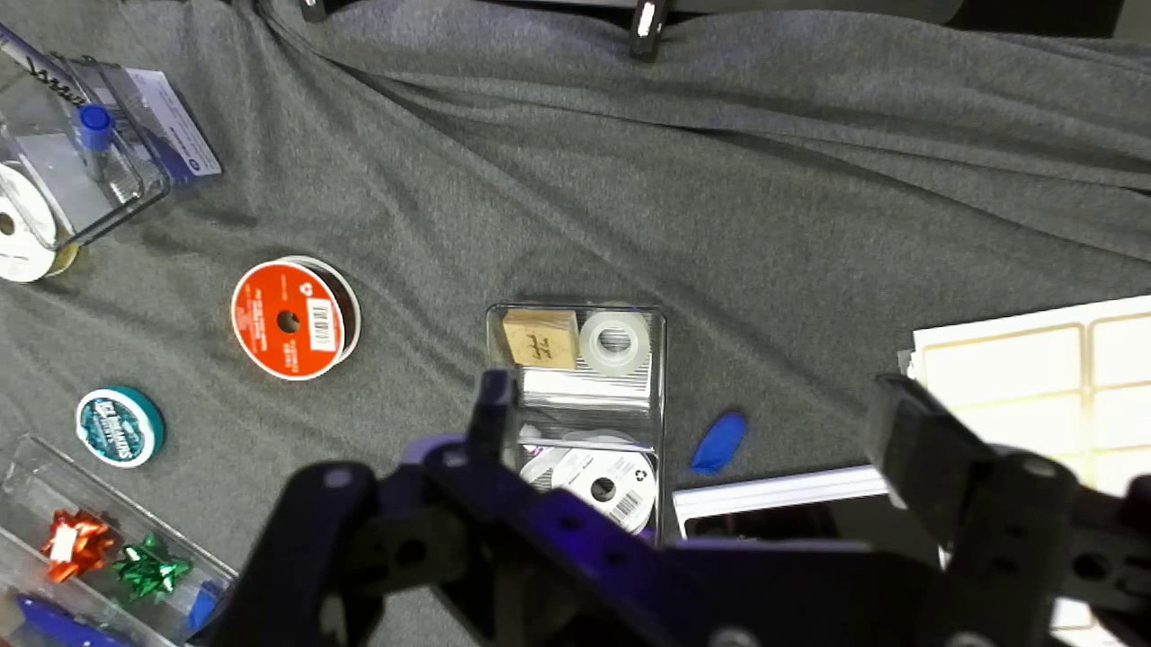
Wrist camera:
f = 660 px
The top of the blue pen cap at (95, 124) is 7.3 cm above the table.
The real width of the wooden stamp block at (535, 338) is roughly 5.4 cm.
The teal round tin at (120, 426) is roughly 7.7 cm across.
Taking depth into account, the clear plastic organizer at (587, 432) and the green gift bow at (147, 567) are 45.8 cm apart.
